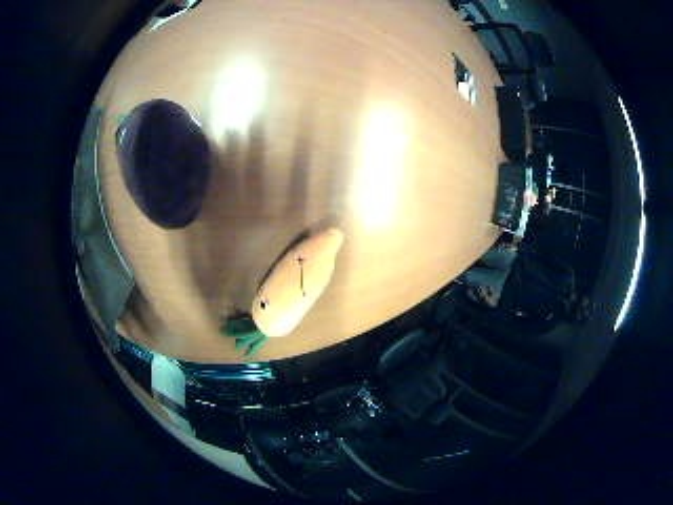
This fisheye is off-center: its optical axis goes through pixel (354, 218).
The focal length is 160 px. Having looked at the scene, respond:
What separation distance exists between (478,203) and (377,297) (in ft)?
1.628

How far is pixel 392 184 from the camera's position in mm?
245

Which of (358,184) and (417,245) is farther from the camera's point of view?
(417,245)

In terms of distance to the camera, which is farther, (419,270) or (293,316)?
(419,270)

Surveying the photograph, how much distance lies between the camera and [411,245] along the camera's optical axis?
0.993 ft

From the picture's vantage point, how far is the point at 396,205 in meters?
0.258

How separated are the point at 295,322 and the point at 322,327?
0.123 m

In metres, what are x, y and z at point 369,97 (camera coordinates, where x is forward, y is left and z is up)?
(0.193, -0.025, 0.171)

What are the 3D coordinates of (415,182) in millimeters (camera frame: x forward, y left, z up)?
(271, -117, 60)

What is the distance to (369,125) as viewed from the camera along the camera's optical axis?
20.3 centimetres

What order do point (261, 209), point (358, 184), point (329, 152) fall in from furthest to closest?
point (358, 184) → point (329, 152) → point (261, 209)

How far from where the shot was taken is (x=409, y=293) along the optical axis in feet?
1.125

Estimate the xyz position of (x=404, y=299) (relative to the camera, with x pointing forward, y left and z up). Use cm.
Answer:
(34.0, -13.0, -21.1)

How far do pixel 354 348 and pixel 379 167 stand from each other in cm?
192.0

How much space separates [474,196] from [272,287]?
1.932 ft

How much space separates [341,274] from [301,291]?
104 millimetres

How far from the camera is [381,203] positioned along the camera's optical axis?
24.2 centimetres

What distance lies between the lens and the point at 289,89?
5.62 inches

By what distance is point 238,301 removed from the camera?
0.518 feet

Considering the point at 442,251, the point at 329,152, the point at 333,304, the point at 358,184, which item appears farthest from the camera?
the point at 442,251

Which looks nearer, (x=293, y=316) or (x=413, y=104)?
(x=293, y=316)

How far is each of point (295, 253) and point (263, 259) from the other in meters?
0.057

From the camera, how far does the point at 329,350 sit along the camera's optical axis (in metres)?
1.386
